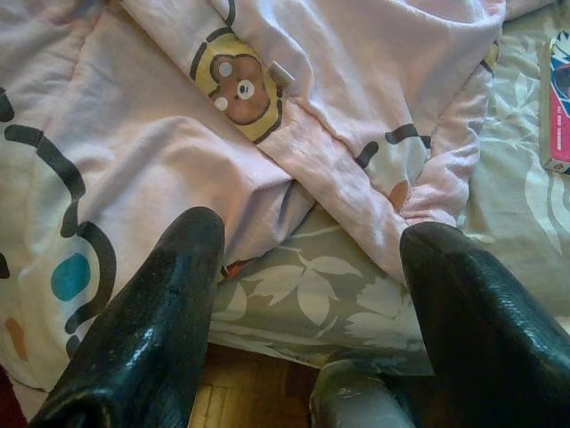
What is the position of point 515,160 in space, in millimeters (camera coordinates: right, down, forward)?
(194, -43, 303)

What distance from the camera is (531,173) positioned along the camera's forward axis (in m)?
0.298

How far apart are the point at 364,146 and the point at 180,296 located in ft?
0.731

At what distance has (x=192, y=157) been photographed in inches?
9.41

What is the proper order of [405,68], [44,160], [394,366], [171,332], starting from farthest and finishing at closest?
[394,366] → [405,68] → [44,160] → [171,332]

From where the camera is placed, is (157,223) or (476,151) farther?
(476,151)

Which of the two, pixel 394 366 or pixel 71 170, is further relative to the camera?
pixel 394 366

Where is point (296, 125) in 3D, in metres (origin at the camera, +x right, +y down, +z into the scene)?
(0.007, -0.061, 0.258)

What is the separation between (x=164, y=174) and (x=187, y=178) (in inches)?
0.59

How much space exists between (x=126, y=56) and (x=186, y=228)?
0.637 feet

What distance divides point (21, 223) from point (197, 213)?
0.182m

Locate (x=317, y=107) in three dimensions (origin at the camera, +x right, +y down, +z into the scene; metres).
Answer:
(0.022, -0.075, 0.260)

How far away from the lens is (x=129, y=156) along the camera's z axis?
229 millimetres

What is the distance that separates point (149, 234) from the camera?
0.746 ft

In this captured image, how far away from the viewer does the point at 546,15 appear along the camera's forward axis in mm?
376

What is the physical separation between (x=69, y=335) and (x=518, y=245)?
32.2 cm

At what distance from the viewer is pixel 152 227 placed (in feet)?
0.750

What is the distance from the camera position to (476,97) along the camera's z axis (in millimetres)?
287

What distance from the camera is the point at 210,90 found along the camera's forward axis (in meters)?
0.245

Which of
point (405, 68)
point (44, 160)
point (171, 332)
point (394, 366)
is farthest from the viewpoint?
point (394, 366)

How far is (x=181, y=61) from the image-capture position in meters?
0.235

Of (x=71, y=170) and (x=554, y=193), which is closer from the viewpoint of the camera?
(x=71, y=170)

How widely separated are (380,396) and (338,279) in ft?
0.329
